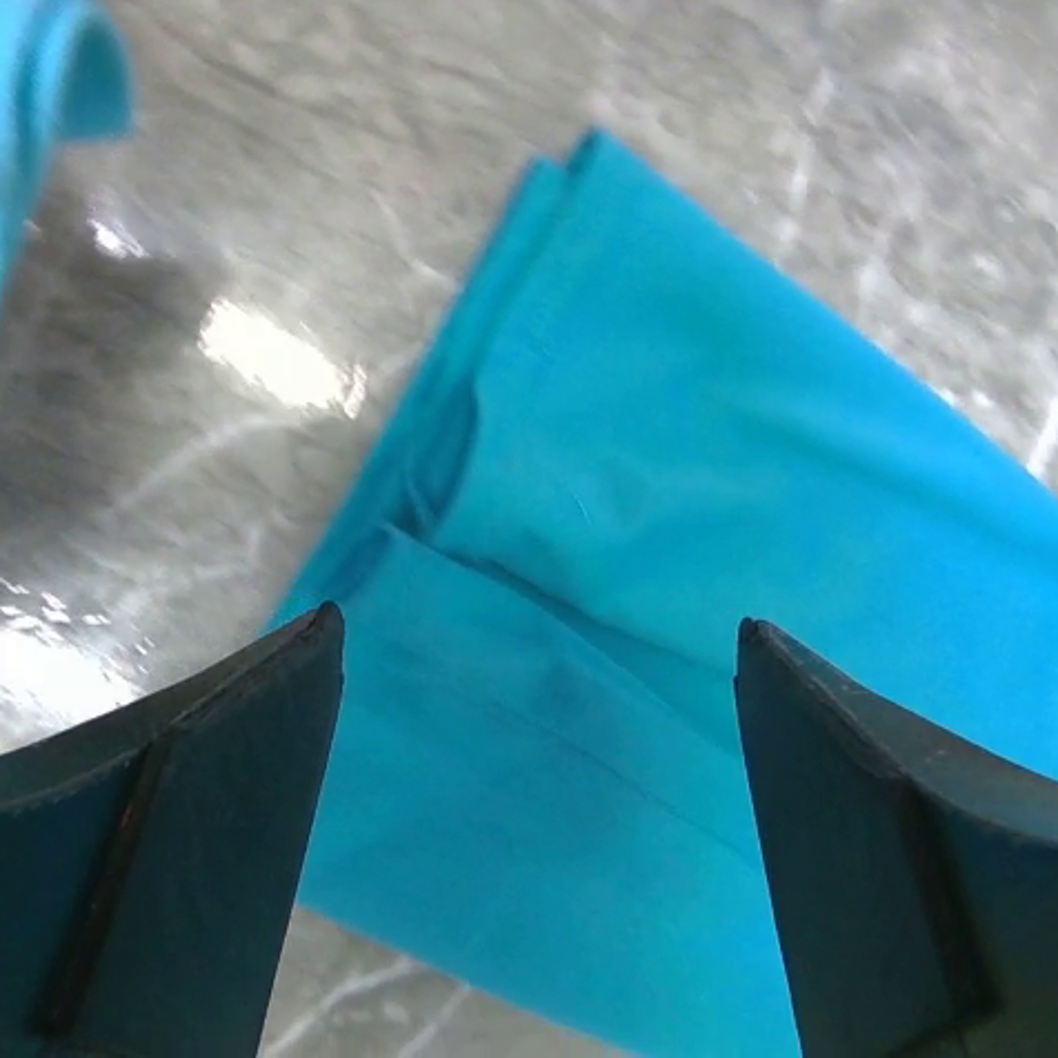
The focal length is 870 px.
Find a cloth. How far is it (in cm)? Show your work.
Pixel: (643, 447)
Opposite edges: (509, 999), (966, 420)
Size in the image = sqrt((966 - 509)**2 + (999 - 420)**2) = 738 px
Physical size ~ 22.7 cm
Depth = focal length * physical size / size in the image = 870 * 22.7 / 738 = 26.8 cm
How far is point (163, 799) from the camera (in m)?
0.086
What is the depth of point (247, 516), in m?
0.223
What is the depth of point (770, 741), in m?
0.126
